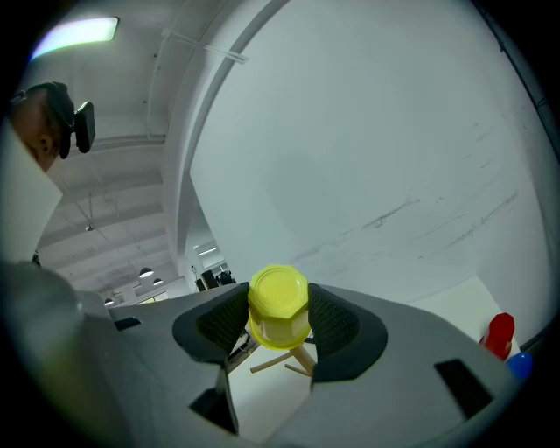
**What's the distance between point (160, 234) and point (322, 206)? Measure in cm. Number only.**
556

**What's the distance between the yellow cup at pixel (278, 309) and point (325, 302)? Measure in cm. Number only.**
4

**What's the distance between point (295, 214) and point (372, 134)? Measure in cm. Number only.**
34

**What's the distance between point (366, 161) and point (305, 301)? Measure in cm. Number only.**
36

**depth from camera for the yellow cup at pixel (278, 309)
Measure in cm. Number only.**
9

